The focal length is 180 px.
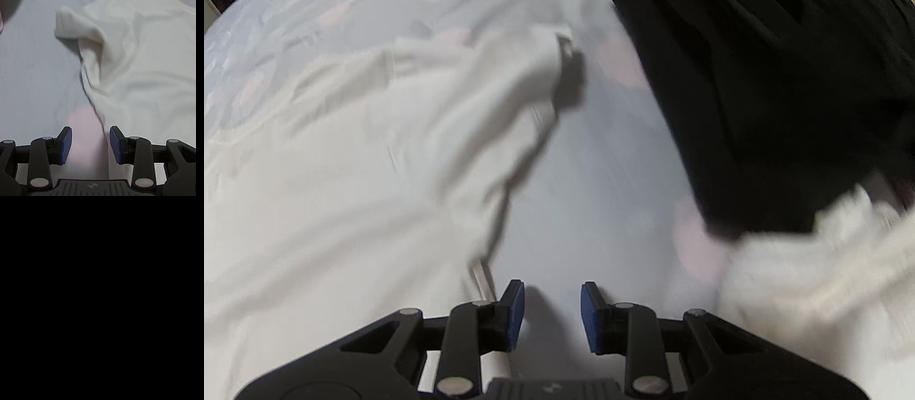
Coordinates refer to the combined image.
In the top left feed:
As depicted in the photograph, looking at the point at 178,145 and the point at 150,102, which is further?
the point at 150,102

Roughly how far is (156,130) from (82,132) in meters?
0.099

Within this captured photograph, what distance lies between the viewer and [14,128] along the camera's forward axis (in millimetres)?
181

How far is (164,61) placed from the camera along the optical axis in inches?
10.42

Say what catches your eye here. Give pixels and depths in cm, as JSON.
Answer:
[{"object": "white T-shirt", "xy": [175, 77], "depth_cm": 26.1}, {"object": "bed", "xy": [34, 62], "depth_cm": 20.9}]

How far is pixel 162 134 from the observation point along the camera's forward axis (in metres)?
0.225

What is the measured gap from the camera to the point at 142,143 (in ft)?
0.337

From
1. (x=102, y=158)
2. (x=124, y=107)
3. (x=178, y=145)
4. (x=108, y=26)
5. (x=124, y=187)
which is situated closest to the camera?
(x=124, y=187)

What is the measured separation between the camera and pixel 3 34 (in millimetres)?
209

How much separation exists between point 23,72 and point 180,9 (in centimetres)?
34.7

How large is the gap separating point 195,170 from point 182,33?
1.014 feet

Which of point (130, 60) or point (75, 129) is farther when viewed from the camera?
point (130, 60)

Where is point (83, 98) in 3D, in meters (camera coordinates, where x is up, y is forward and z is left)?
(-0.001, 0.212, 0.017)

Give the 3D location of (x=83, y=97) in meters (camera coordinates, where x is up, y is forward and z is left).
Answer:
(0.001, 0.213, 0.018)

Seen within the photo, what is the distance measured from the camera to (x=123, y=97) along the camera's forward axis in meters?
0.226

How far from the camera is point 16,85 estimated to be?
195mm

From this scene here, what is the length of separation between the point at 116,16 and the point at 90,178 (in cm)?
24.2

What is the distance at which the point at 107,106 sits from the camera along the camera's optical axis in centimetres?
21.7
